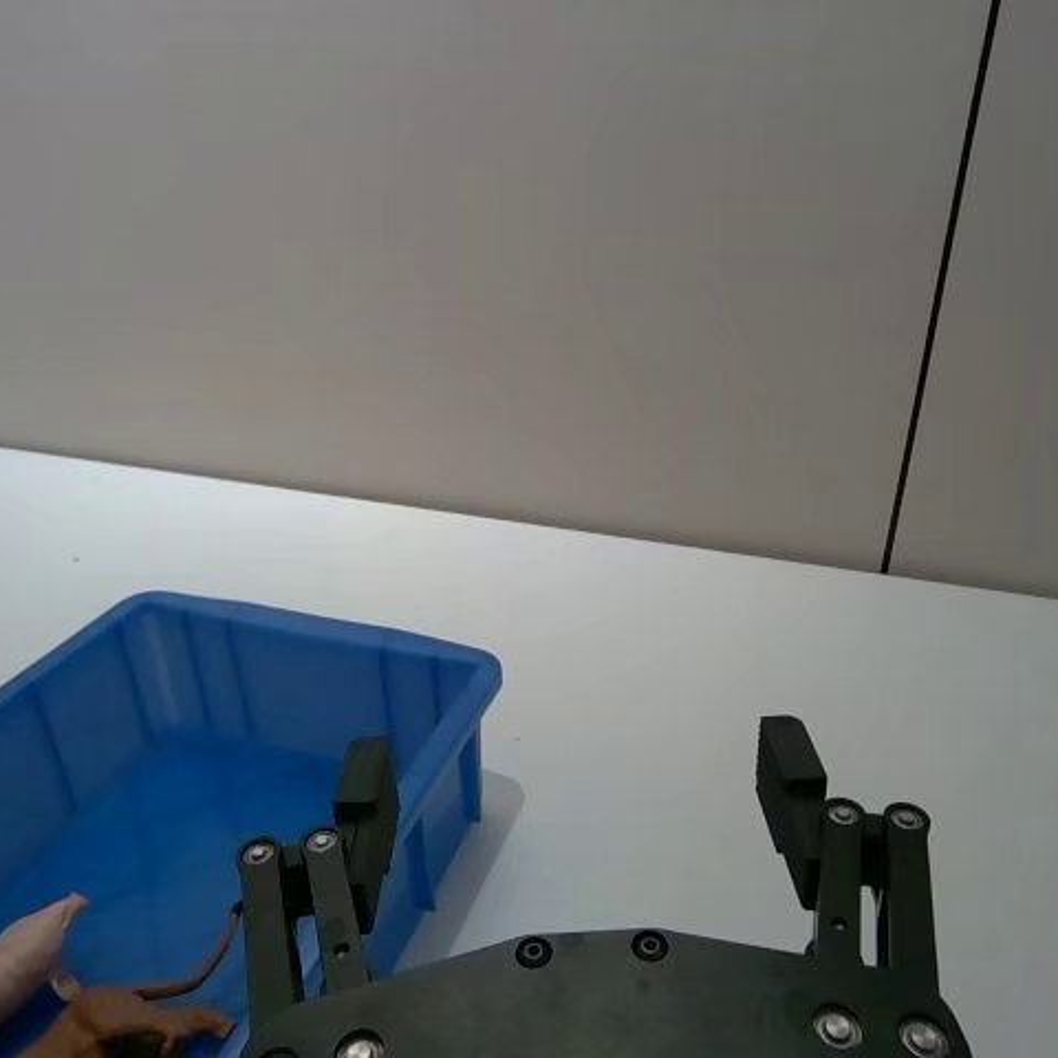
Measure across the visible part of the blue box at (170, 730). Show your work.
Physical size ≈ 15.6 cm
Opposite edges: (165, 593), (181, 974)
Size in pixels = sqrt((181 - 165)^2 + (974 - 593)^2) = 381 px
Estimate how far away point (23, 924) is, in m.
0.278
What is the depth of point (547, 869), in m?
0.342
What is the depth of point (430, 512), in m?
0.615
